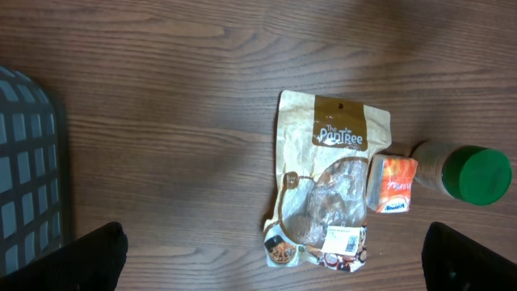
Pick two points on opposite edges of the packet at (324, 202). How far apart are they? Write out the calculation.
True size ≈ 21.3 cm
Edges: (317, 263), (337, 99)
Size in pixels = √((337 − 317)² + (263 − 99)²) = 165 px
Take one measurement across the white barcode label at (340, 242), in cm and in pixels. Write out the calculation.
True size ≈ 3.5 cm
Edges: (339, 254), (342, 227)
Size in pixels = √((342 − 339)² + (254 − 227)²) = 27 px
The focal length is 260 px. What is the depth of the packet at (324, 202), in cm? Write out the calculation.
Depth = focal length × true size ÷ size in pixels = 260 × 21.3 ÷ 165 = 33.6 cm
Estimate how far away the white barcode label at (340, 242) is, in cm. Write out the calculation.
Depth = focal length × true size ÷ size in pixels = 260 × 3.5 ÷ 27 = 33.7 cm
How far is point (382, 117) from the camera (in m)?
0.346
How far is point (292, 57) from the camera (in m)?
0.329
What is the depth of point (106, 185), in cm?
32.5
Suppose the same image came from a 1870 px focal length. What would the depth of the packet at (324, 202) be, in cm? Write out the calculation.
Depth = focal length × true size ÷ size in pixels = 1870 × 21.3 ÷ 165 = 241.4 cm
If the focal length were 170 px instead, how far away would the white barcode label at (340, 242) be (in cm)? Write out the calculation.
Depth = focal length × true size ÷ size in pixels = 170 × 3.5 ÷ 27 = 22.0 cm
